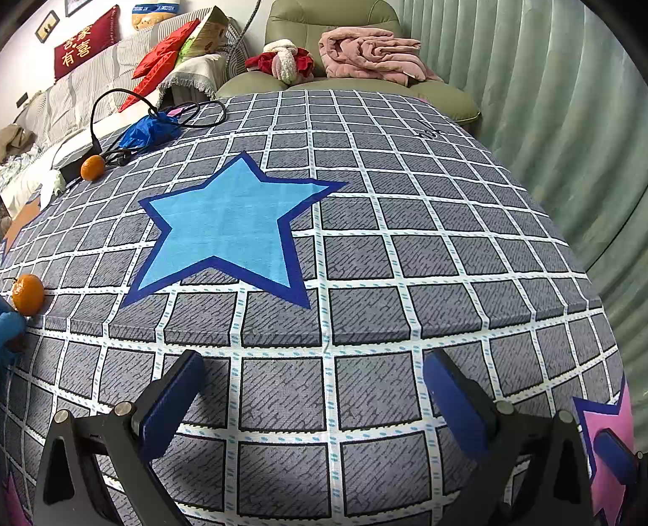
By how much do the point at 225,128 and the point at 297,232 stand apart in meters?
0.226

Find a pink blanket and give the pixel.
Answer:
[370, 55]

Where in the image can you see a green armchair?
(333,12)

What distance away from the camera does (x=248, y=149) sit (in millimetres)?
232

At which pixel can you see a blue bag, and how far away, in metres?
(149,133), 0.237 metres

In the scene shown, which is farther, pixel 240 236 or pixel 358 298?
pixel 240 236

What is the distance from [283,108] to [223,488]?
0.395 metres

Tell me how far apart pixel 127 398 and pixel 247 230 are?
12.2 centimetres

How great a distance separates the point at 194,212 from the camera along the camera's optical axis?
171mm

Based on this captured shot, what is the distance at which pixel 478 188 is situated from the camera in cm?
20.7

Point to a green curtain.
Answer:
[572,140]

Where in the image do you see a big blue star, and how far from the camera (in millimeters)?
(227, 228), 160 millimeters

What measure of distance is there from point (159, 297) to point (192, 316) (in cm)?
2.7

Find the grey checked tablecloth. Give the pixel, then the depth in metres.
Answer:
(361, 253), 0.149 metres

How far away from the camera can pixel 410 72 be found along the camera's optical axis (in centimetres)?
80.3

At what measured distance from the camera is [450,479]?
0.235 ft

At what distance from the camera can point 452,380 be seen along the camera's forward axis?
0.266 feet

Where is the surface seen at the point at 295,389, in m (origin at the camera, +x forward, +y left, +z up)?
(0.100, 0.012, -0.053)

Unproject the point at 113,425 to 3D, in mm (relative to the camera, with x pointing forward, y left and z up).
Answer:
(46, 62, -47)

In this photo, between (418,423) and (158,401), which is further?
(418,423)

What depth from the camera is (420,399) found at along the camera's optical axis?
0.317 feet

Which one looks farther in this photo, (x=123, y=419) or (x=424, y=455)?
(x=424, y=455)

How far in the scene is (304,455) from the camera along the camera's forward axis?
0.267ft
